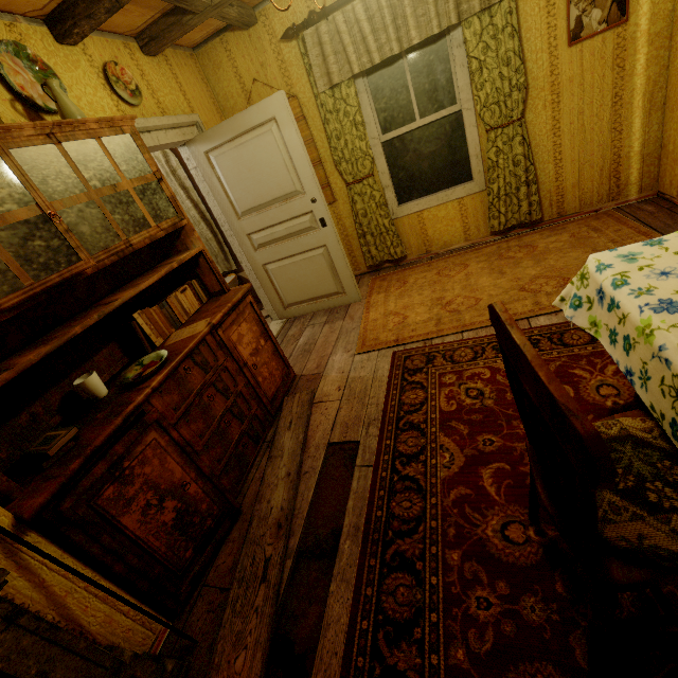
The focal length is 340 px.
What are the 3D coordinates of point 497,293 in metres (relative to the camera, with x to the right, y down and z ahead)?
(1.40, -0.40, 3.00)

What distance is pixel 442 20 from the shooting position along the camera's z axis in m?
2.92

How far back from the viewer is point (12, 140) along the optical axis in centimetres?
152

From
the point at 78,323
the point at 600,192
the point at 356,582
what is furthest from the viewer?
the point at 600,192

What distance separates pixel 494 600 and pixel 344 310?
117 inches

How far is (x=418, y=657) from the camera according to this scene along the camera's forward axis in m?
1.24

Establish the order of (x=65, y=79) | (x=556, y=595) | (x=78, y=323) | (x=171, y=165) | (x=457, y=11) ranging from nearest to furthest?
(x=556, y=595) → (x=78, y=323) → (x=65, y=79) → (x=457, y=11) → (x=171, y=165)

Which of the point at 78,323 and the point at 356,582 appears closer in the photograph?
the point at 356,582

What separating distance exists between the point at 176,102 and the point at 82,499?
3.45m

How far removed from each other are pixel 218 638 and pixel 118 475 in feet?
2.79

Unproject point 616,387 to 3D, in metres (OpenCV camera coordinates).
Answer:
(1.50, 0.26, 1.84)

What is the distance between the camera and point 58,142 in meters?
1.70

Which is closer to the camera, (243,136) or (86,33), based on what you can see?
(86,33)

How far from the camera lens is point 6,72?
1.93 meters

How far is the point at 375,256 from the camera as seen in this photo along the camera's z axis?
14.1ft

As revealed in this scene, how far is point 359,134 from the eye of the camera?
358cm

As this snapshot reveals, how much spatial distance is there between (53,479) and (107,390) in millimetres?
631

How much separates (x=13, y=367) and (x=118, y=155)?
1.35 m

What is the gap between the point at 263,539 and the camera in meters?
1.82

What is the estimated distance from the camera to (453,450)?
1.88m

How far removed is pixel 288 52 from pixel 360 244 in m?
2.08

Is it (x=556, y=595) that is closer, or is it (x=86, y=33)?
(x=556, y=595)

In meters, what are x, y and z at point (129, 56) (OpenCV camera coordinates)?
(-1.72, -2.33, 2.79)
